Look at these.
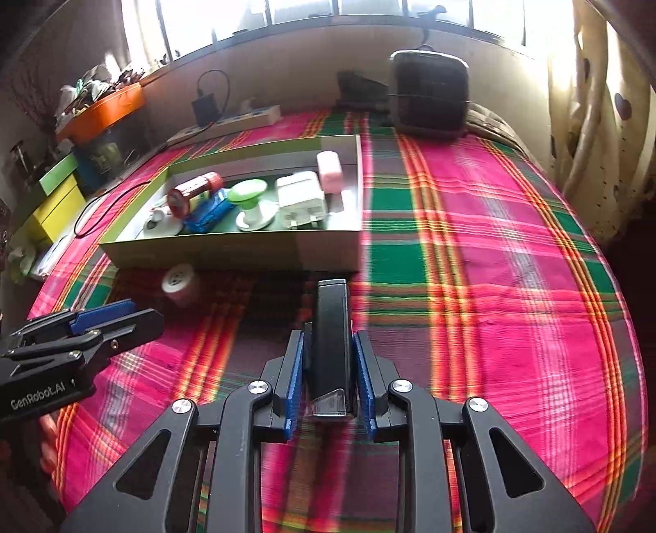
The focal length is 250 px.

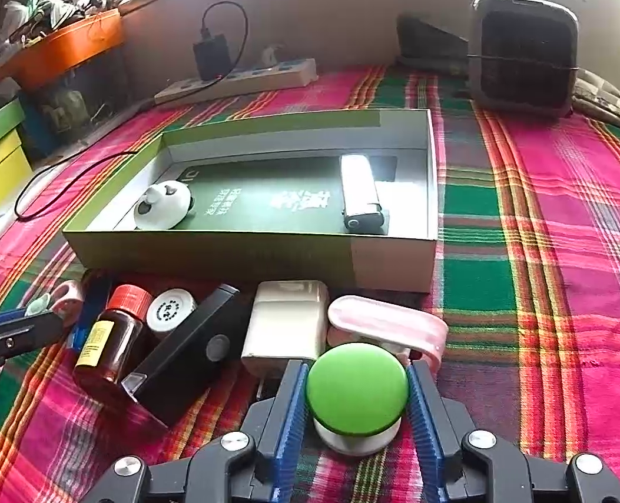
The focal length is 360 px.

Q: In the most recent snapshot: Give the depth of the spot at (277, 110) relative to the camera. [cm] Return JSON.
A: {"result_cm": 39.1}
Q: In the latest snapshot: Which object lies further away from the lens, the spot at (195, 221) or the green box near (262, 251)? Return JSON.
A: {"result": "spot at (195, 221)"}
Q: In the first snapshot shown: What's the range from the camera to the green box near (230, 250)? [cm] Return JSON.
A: {"result_cm": 15.6}
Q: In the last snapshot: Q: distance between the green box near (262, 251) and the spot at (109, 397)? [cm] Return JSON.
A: {"result_cm": 10.4}
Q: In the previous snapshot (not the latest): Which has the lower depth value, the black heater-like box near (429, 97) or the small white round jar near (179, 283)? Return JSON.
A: {"result": "small white round jar"}
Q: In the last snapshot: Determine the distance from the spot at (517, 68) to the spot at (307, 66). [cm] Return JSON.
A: {"result_cm": 28.5}
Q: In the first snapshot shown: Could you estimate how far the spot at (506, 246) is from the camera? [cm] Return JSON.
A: {"result_cm": 16.2}
